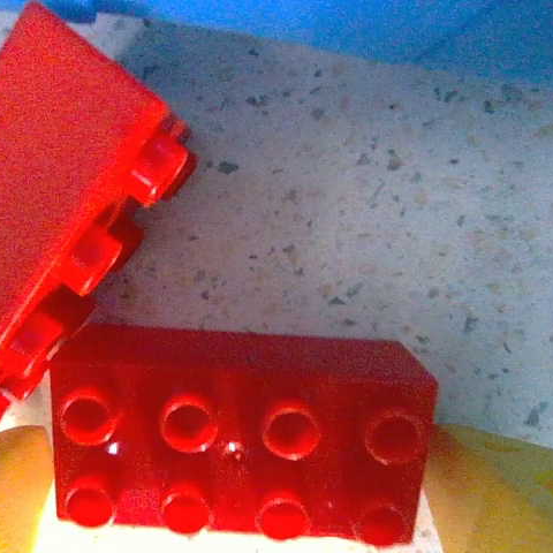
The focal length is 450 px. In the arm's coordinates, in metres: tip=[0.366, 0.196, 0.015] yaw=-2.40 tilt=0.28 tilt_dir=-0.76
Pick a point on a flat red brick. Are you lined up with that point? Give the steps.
Flat red brick: at (243, 444)
Going straight down, the gripper lands at: (235, 448)
Error right in the image ≈ 0.001 m
Error up in the image ≈ 0.011 m
Image right, in the arm's axes = (cos(yaw), sin(yaw)) = (cos(-2.40), sin(-2.40)) = (-0.737, -0.675)
Image up, in the arm's axes = (-sin(yaw), cos(yaw)) = (0.675, -0.737)
Move = error right × image right + error up × image up = 0.001 × (-0.737, -0.675) + 0.011 × (0.675, -0.737) = (0.007, -0.009) m
Target = tip + move = (0.366, 0.196) + (0.007, -0.009) = (0.373, 0.187) m
Length of the move = √(0.007² + (-0.009)²) = 0.011 m
Lined up (within 0.02 m)? 0.011 < 0.02, so yes
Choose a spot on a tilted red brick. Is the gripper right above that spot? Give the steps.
Tilted red brick: at (9, 232)
Going straight down, the gripper lands at: (235, 448)
Error right in the image ≈ -0.028 m
Error up in the image ≈ 0.047 m
Image right, in the arm's axes = (cos(yaw), sin(yaw)) = (cos(-2.40), sin(-2.40)) = (-0.737, -0.675)
Image up, in the arm's axes = (-sin(yaw), cos(yaw)) = (0.675, -0.737)
Move = error right × image right + error up × image up = -0.028 × (-0.737, -0.675) + 0.047 × (0.675, -0.737) = (0.052, -0.016) m
Target = tip + move = (0.366, 0.196) + (0.052, -0.016) = (0.418, 0.180) m
Length of the move = √(0.052² + (-0.016)²) = 0.054 m
Lined up (within 0.02 m)? 0.054 ≥ 0.02, so no
